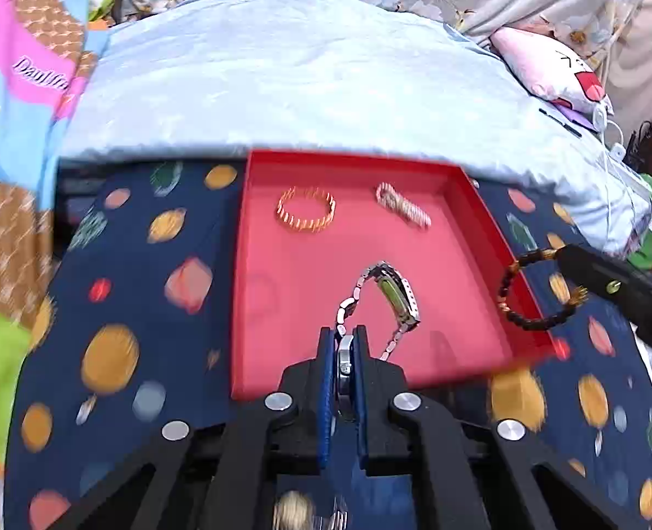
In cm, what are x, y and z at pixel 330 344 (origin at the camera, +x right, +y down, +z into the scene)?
(0.1, 2.7, 11.2)

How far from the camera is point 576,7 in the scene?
636 mm

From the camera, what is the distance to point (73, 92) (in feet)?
1.148

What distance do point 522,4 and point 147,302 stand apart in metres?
1.279

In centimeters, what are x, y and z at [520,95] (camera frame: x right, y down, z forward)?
(52.4, -45.4, 71.3)

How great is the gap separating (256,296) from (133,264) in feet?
0.404

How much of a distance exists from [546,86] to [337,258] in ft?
2.909

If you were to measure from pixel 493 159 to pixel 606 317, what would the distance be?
27.4 centimetres

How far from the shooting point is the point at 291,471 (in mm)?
68

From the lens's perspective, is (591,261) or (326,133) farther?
(326,133)

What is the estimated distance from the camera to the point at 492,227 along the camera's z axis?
0.303 metres

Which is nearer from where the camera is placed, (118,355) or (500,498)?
(500,498)

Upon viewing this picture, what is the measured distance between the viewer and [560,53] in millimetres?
698

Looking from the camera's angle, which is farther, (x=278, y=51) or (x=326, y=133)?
(x=278, y=51)

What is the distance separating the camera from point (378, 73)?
1.806 feet

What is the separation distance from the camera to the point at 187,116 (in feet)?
1.193

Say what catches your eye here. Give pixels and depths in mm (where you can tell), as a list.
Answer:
- silver watch (395,298)
- gold bangle (306,209)
- red tray (266,276): 287 mm
- navy planet-print cloth (124,304): 249 mm
- pink-white bracelet (403,211)

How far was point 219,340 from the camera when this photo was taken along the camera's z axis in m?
0.246
